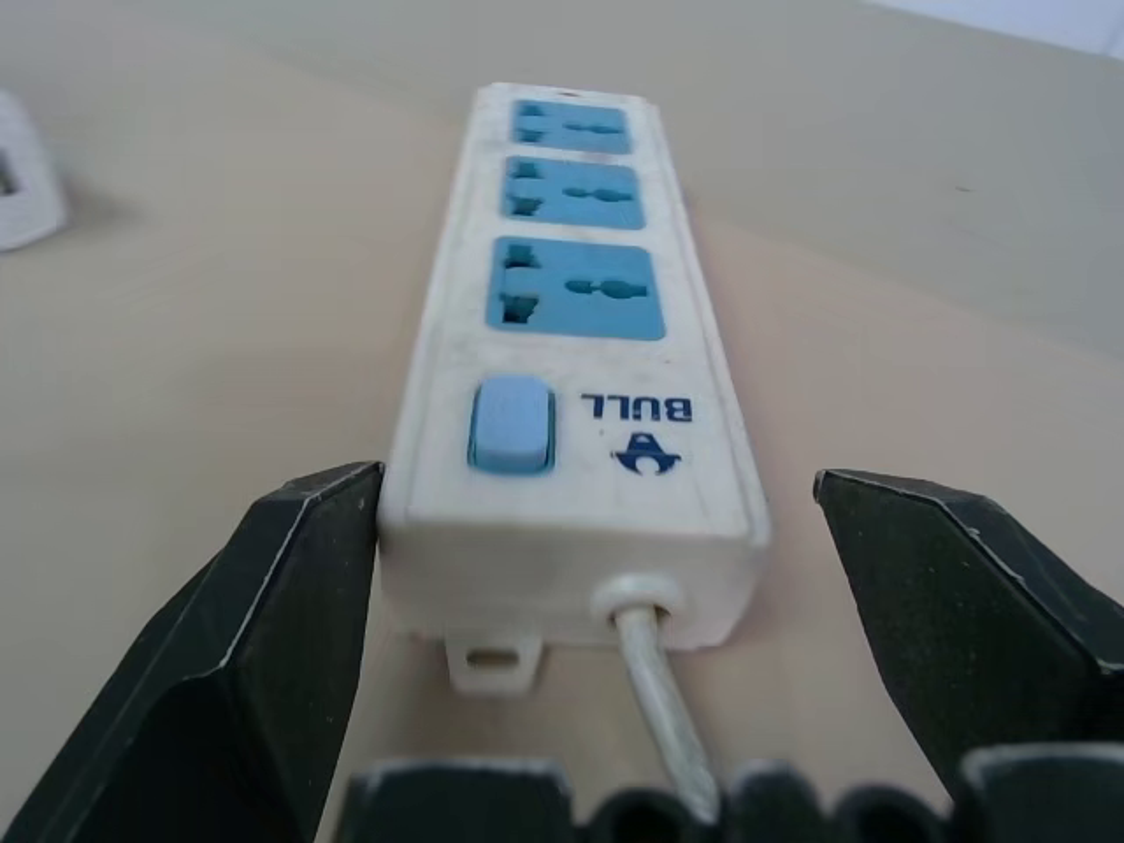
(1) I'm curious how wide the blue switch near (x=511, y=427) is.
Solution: Roughly 1.2 cm.
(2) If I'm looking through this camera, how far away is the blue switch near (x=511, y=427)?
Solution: Roughly 10.1 cm.
